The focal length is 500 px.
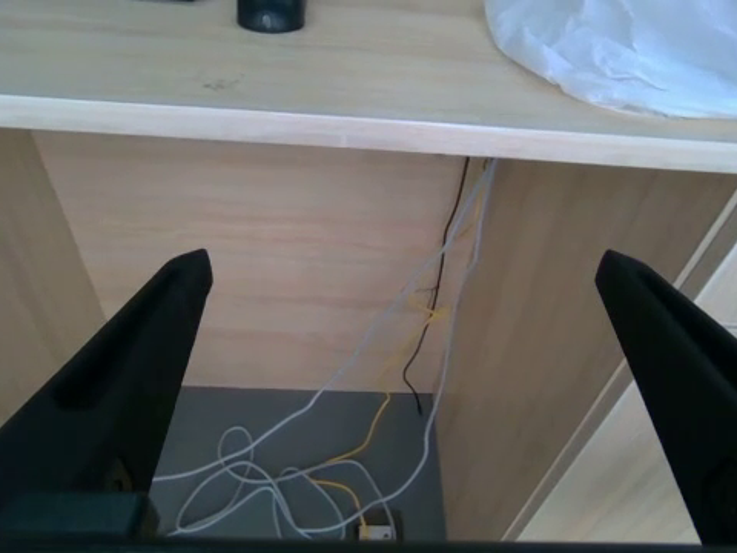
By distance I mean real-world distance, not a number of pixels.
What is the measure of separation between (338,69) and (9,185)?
0.67 metres

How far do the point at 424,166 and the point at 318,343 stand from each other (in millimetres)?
500

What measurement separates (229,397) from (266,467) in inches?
8.13

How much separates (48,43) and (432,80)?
244mm

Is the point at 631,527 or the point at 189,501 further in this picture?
the point at 189,501

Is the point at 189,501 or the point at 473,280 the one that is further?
the point at 189,501

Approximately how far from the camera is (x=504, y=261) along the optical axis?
31.18 inches

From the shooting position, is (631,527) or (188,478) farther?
(188,478)

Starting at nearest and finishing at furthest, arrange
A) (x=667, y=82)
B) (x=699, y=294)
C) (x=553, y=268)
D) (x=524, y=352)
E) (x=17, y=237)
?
(x=667, y=82), (x=699, y=294), (x=553, y=268), (x=524, y=352), (x=17, y=237)

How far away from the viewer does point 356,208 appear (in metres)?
0.92

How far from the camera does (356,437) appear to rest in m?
1.20

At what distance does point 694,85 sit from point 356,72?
208mm

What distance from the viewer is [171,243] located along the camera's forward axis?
38.04 inches

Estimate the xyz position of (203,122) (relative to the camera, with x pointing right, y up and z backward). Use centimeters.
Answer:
(-8.7, 8.2, -27.1)

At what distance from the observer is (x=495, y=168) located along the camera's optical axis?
847mm

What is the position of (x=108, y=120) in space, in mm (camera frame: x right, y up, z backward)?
(-137, 82, -269)

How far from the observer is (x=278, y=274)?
1025mm

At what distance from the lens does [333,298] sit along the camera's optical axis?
1.08 metres

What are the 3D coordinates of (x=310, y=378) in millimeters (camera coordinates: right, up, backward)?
(-142, -253, -1262)

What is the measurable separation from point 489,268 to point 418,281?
0.20m

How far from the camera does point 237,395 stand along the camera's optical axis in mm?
1256

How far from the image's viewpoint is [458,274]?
3.303 ft

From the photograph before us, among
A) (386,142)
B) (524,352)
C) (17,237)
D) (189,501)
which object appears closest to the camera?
(386,142)
